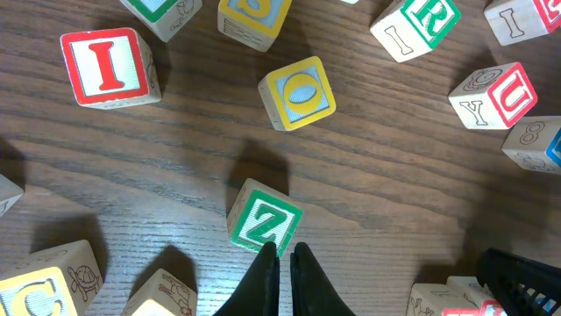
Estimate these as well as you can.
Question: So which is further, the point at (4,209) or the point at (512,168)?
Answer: The point at (512,168)

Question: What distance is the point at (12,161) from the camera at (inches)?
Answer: About 6 inches

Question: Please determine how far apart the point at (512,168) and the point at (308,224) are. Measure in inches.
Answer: About 7 inches

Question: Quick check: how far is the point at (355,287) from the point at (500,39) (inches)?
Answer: About 8 inches

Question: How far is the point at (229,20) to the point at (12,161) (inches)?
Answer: About 5 inches

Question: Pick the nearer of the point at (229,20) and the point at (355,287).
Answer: The point at (229,20)

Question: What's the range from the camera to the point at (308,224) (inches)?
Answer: About 7 inches

